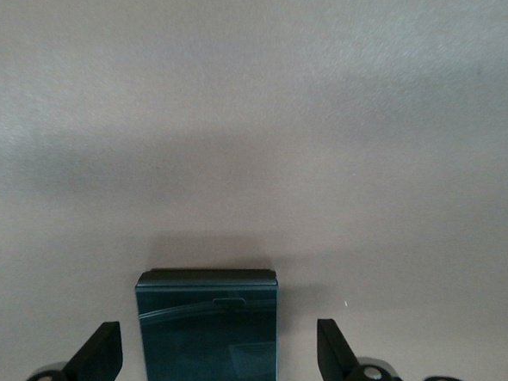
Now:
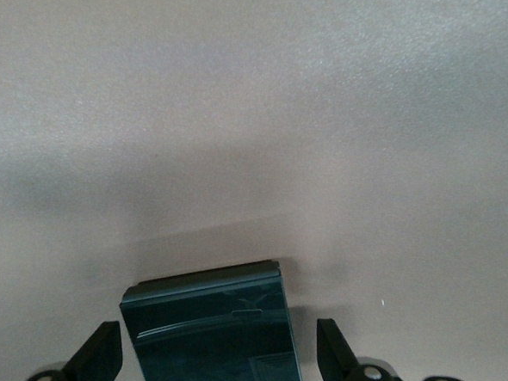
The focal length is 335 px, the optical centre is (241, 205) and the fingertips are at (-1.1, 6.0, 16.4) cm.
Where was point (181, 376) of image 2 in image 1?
[176, 355]
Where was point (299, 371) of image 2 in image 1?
[276, 361]
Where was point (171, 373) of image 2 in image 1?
[168, 351]
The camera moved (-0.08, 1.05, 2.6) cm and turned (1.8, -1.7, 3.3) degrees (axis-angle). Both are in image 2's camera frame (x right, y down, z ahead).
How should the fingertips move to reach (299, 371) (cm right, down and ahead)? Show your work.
Match in image 1: (276, 361)
Lens distortion: small
Without the rotation = (276, 361) rotated by (-1.8, 1.7, -3.3) degrees = (296, 372)
Disparity in x = 296 - 299 = -3 px, too small to triangulate
Depth ~ 14.4 cm
Right of the camera ~ 2.5 cm
Down from the camera ~ 7.3 cm
Offset = (right, down, depth) - fingertips = (2.5, 7.3, 14.4) - (-1.1, 6.0, 16.4) = (3.6, 1.3, -2.0) cm
Between the fingers? maybe
